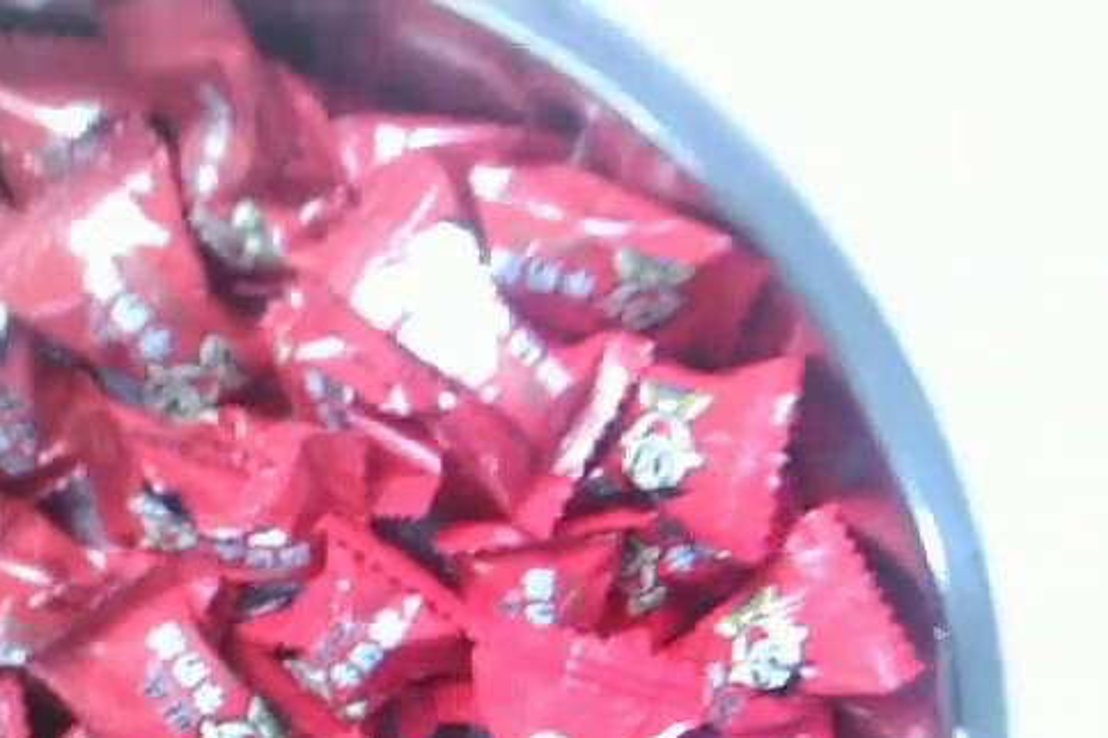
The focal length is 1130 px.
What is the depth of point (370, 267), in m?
0.145
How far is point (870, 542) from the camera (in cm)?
16.0
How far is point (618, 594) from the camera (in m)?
0.173
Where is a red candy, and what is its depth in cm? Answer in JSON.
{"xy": [588, 253], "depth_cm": 14.5}
